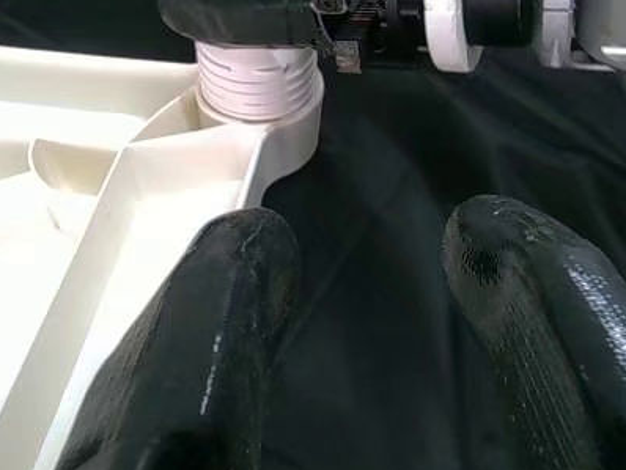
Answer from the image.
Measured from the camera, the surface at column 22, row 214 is 248mm away.
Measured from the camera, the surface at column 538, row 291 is 70mm away.
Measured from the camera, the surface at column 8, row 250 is 243mm away.
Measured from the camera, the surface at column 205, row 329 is 66mm away.
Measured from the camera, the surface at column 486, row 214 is 88mm away.
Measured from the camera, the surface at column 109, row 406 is 63mm away.
